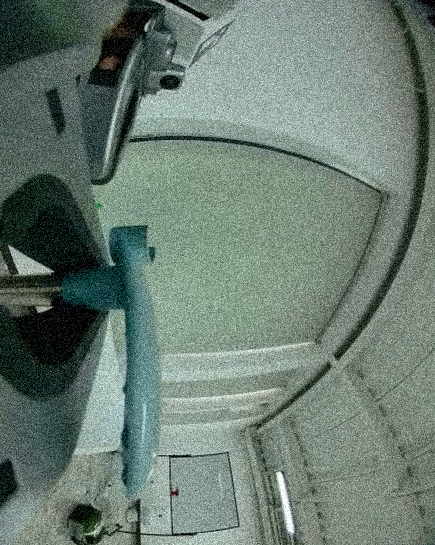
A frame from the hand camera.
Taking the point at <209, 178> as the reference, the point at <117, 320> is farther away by 27.4 cm.
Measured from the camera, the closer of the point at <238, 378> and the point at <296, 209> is the point at <296, 209>.
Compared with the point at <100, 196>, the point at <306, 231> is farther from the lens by 33.6 cm.
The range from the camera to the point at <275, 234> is 101.9 cm.
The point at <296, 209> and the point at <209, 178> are 55.7 cm apart.
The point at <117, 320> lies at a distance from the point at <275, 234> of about 127.3 cm.
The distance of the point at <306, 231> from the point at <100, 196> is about 126.0 cm.
